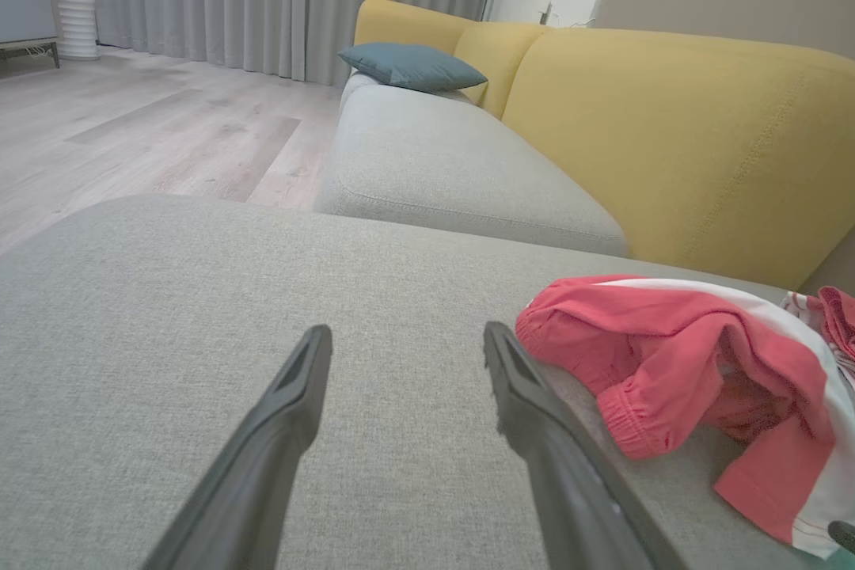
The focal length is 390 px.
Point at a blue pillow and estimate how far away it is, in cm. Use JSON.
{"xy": [417, 68], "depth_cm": 150.1}
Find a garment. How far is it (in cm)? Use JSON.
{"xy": [688, 355], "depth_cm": 19.2}
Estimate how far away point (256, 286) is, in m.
0.288
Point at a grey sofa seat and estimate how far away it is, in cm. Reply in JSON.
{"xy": [90, 362], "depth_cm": 21.1}
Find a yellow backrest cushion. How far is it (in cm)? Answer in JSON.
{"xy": [731, 139], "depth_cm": 56.7}
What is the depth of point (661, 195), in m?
0.683
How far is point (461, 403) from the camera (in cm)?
23.1
